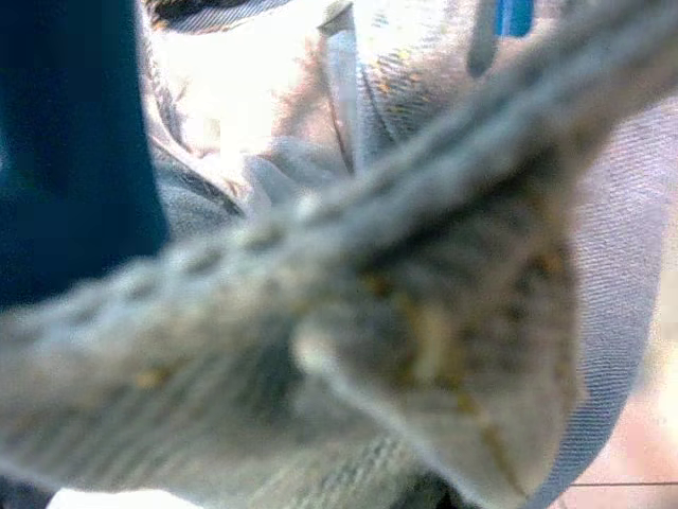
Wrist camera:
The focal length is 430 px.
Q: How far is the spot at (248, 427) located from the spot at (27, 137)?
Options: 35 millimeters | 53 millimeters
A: 53 millimeters
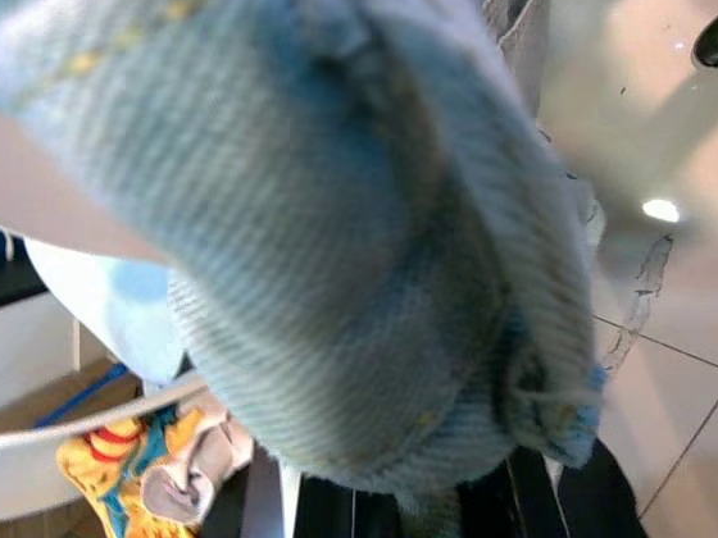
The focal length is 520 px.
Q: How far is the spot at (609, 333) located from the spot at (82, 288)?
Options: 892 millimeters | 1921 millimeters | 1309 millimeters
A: 892 millimeters
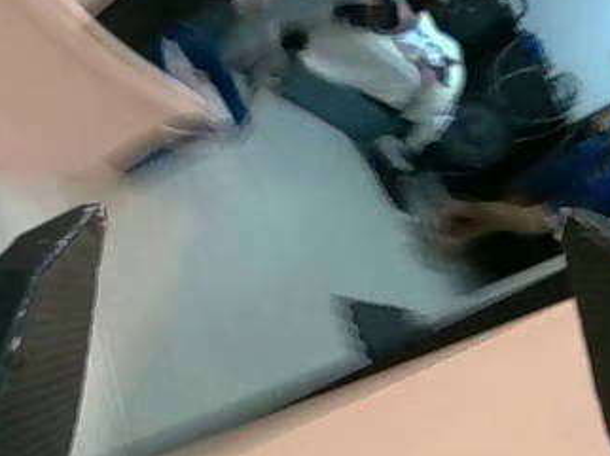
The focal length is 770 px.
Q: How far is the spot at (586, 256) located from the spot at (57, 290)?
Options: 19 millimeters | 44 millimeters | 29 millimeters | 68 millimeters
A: 68 millimeters
